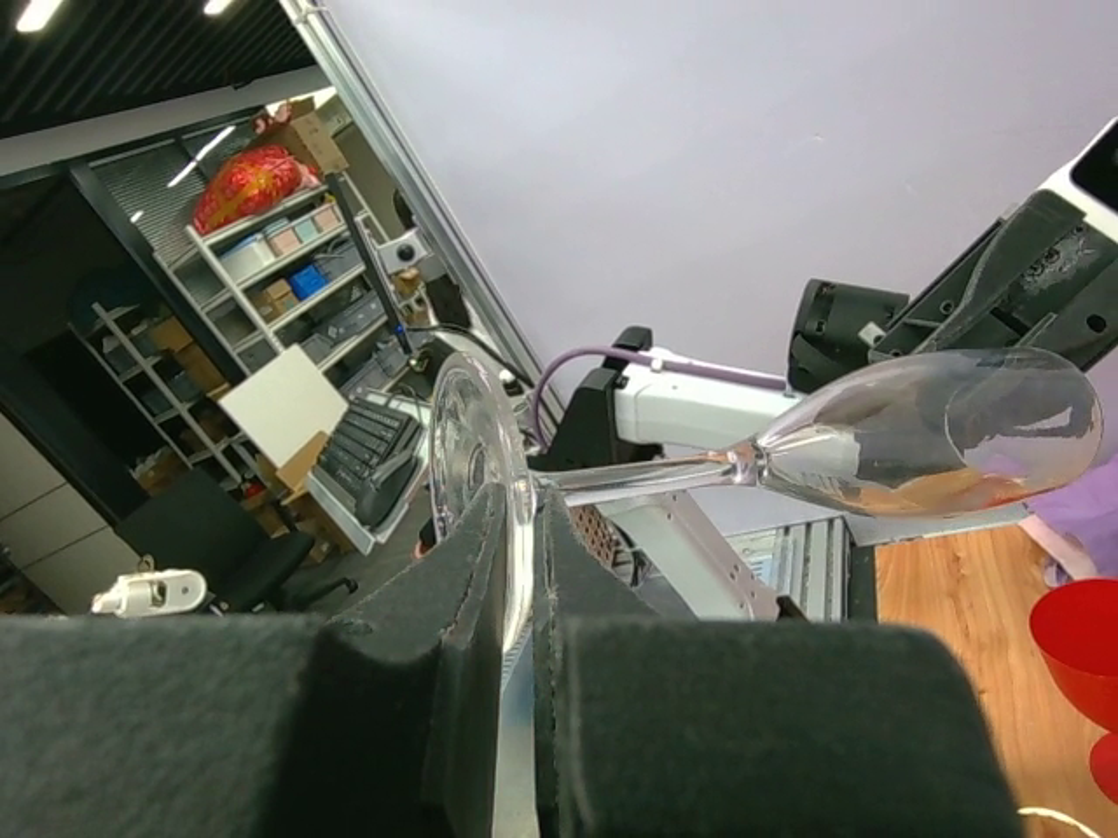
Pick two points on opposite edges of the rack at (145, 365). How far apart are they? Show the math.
Actual span: about 132.3 cm
Edge pixels: (92, 307), (239, 482)
Apparent span = sqrt((239 - 92)^2 + (482 - 307)^2) = 229 px
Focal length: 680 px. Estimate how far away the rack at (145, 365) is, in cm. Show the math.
Distance = focal length * actual span / apparent span = 680 * 132.3 / 229 = 392.9 cm
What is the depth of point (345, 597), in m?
3.282
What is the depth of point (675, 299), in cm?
82.2
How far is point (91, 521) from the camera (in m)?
3.375
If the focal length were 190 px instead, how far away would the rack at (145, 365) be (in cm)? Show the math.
Distance = focal length * actual span / apparent span = 190 * 132.3 / 229 = 109.8 cm
